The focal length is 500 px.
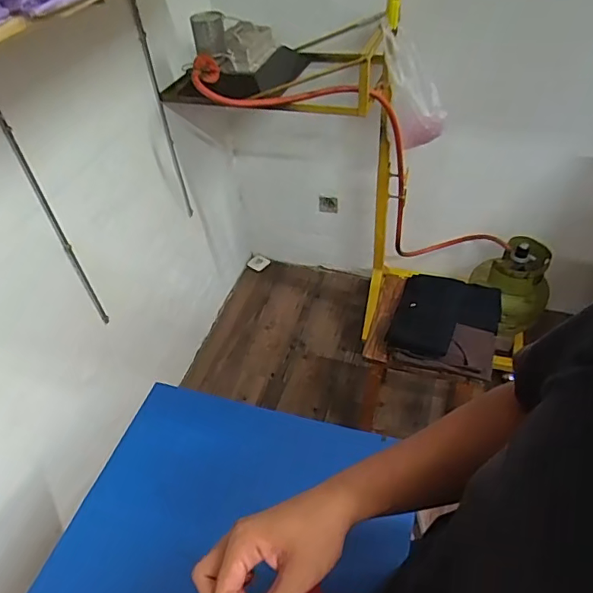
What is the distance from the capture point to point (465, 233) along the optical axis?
1.843m

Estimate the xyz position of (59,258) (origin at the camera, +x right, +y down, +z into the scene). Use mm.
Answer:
(-560, -89, 1189)

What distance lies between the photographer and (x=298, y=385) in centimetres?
184.3

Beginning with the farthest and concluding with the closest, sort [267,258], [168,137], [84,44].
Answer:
1. [267,258]
2. [168,137]
3. [84,44]

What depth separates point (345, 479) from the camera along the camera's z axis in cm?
45.3

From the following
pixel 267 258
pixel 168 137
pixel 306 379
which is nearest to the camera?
pixel 168 137

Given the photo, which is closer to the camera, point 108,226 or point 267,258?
point 108,226

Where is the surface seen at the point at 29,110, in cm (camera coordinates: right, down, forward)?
(-53.3, -37.0, 100.1)

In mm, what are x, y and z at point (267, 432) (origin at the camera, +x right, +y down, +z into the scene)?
(-48, 223, 826)

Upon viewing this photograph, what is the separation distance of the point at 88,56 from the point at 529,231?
4.878 feet

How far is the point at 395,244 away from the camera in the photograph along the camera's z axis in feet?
6.089

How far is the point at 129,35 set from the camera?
1.225 meters

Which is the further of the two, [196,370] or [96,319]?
[196,370]

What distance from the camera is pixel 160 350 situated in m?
1.579

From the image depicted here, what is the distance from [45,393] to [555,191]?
5.330 feet

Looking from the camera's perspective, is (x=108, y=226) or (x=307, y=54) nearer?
(x=108, y=226)

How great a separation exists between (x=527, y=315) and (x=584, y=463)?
1408 millimetres

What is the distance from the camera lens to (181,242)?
5.427 ft

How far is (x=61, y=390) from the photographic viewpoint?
1.284 metres

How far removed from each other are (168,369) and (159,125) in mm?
750

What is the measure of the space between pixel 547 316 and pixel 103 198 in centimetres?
164.8

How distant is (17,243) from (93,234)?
195 millimetres

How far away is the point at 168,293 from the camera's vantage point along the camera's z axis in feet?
5.264
